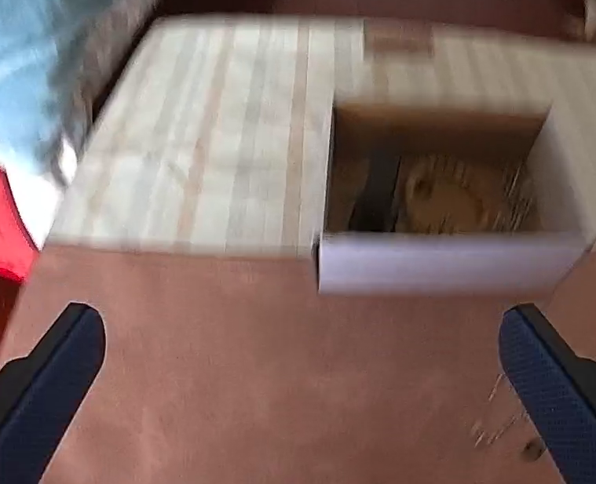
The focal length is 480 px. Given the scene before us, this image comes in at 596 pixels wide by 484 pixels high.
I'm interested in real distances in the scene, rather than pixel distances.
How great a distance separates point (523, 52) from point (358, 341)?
1.237 ft

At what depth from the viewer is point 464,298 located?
33.3 centimetres

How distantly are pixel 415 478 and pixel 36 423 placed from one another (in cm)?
25.7

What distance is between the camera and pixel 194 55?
0.48 m

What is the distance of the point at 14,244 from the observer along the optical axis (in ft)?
1.83

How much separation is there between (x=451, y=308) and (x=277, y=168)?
7.16 inches

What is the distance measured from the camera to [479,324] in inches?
12.65

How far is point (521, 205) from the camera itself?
0.37 m

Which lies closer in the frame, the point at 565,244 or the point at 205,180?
the point at 565,244

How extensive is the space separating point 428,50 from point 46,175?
1.421 ft

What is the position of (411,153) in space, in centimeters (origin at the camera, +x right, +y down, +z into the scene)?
(9.2, -7.0, 37.8)

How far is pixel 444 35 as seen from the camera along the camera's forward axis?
485mm

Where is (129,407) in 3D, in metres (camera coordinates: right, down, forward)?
(-0.112, 0.116, 0.301)

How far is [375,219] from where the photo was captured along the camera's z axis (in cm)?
32.8

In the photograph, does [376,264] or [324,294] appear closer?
[376,264]

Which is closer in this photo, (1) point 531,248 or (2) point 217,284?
(1) point 531,248

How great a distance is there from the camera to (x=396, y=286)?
0.33m

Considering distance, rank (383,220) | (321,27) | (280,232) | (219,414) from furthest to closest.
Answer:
(321,27) > (280,232) > (383,220) > (219,414)

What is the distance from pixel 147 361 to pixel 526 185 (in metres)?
0.33

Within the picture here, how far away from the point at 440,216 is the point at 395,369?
12.7cm

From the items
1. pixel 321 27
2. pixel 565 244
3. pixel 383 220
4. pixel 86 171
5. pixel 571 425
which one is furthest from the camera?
pixel 321 27

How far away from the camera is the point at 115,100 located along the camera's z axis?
17.77 inches

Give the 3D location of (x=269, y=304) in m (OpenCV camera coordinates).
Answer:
(-0.020, 0.045, 0.338)
